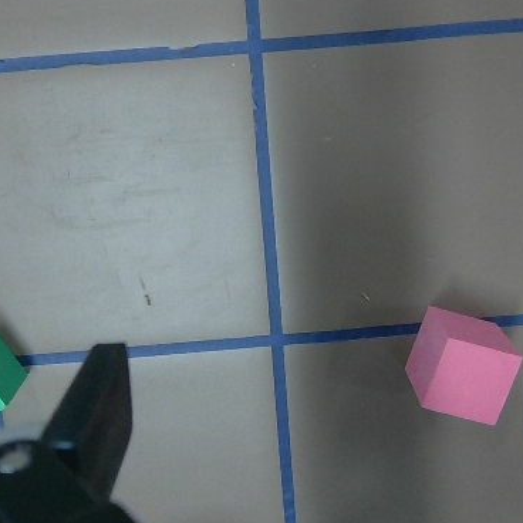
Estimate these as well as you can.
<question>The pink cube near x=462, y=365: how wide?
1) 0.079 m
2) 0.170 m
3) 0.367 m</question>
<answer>1) 0.079 m</answer>
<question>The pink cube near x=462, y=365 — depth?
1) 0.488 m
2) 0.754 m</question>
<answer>1) 0.488 m</answer>
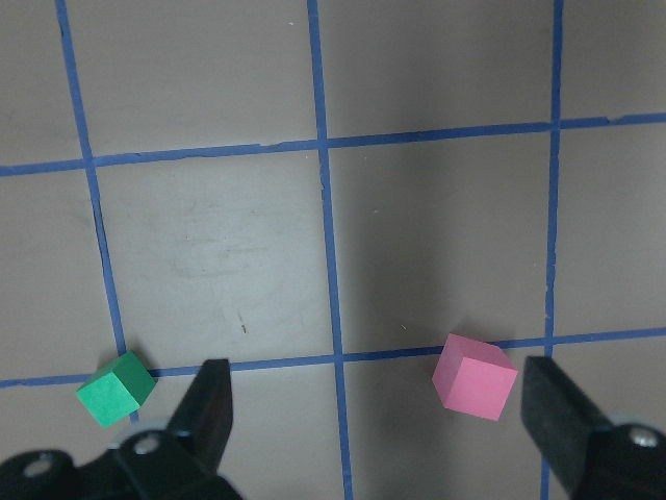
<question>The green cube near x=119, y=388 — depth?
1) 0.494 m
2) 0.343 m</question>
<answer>1) 0.494 m</answer>
